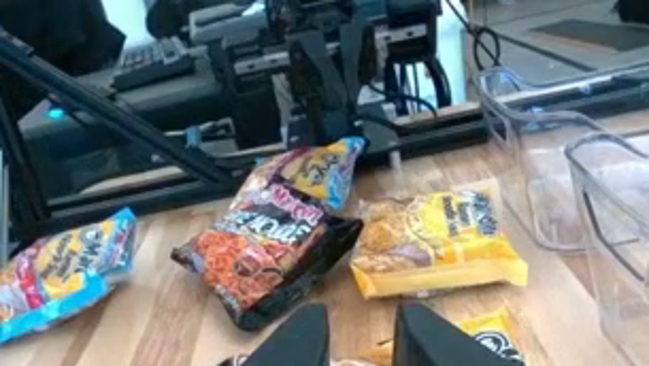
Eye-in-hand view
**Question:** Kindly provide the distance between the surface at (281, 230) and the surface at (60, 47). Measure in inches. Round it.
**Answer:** 59 in or so.

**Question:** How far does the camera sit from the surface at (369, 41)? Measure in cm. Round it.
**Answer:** Somewhere near 62 cm.

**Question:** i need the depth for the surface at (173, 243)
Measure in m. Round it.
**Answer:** I'd estimate 0.65 m.

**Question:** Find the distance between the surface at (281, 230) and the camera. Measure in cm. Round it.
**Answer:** Roughly 55 cm from the viewpoint.

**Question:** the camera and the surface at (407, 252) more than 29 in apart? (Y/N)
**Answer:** N

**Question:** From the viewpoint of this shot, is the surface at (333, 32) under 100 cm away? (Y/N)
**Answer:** Y

